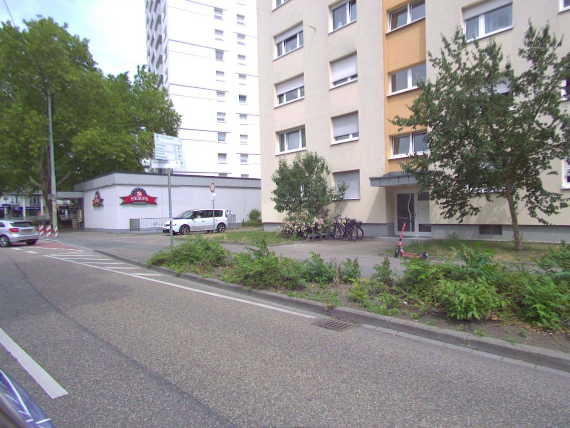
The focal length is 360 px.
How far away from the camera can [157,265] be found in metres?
10.5

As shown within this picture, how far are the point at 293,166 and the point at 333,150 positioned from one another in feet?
8.46

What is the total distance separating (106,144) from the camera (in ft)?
107

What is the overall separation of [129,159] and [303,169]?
23.9 metres

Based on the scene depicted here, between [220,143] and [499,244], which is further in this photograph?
[220,143]

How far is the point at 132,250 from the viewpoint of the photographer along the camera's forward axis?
1698 centimetres

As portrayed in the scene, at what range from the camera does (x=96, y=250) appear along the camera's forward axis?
1850cm

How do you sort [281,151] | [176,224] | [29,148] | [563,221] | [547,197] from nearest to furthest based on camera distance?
1. [547,197]
2. [563,221]
3. [281,151]
4. [176,224]
5. [29,148]

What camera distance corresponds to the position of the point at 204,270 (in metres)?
9.33

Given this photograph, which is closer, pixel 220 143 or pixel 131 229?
pixel 131 229

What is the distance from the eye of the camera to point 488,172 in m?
9.44

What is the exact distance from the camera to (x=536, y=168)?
9048mm

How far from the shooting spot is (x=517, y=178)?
9759 millimetres

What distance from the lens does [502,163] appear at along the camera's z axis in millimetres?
10975

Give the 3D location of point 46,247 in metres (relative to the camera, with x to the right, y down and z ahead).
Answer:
(-14.45, 1.97, 22.04)

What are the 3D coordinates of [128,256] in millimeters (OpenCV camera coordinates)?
(-6216, 1664, 14385)

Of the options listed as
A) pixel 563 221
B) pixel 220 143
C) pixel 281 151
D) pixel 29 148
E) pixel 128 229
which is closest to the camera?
pixel 563 221

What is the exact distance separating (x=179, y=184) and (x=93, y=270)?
60.3 feet

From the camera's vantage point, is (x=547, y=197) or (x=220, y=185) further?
(x=220, y=185)

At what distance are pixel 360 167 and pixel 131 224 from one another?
59.8ft

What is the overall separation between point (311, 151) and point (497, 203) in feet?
30.7

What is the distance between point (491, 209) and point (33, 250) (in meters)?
22.7

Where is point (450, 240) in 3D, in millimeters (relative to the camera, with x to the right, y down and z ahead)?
(6489, 1001, 13740)
